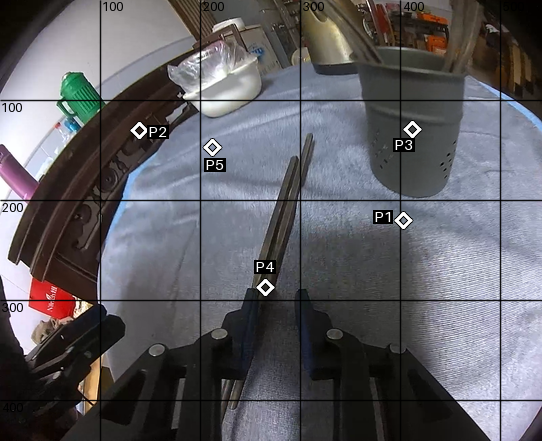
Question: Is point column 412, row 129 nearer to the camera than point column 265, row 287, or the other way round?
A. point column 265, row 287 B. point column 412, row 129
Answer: B

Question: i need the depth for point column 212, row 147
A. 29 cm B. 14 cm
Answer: A

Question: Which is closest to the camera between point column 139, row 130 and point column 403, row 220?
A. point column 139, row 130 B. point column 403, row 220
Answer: B

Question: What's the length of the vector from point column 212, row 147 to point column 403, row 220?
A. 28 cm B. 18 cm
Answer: A

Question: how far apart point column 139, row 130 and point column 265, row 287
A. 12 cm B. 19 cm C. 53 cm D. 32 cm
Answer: C

